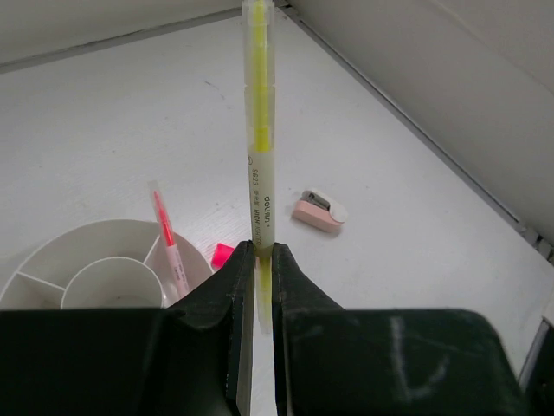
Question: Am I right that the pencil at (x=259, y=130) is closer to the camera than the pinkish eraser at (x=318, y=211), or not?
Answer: Yes

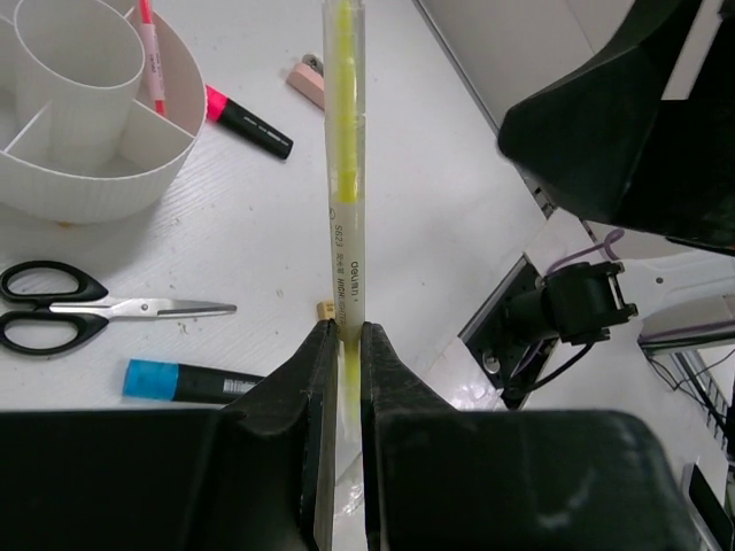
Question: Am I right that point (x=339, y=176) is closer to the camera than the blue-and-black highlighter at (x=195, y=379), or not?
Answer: Yes

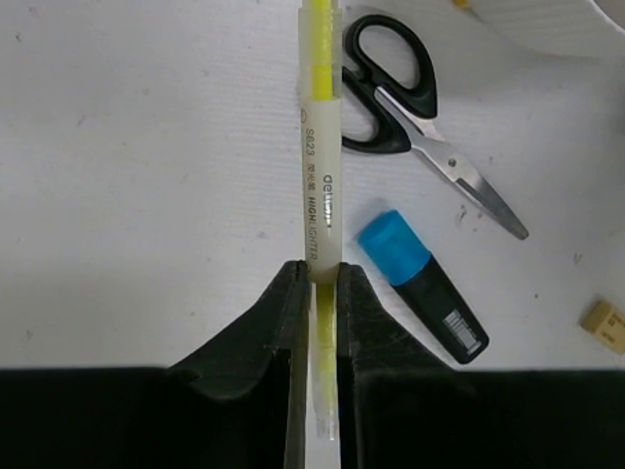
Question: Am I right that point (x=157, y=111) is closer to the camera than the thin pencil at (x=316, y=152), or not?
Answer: No

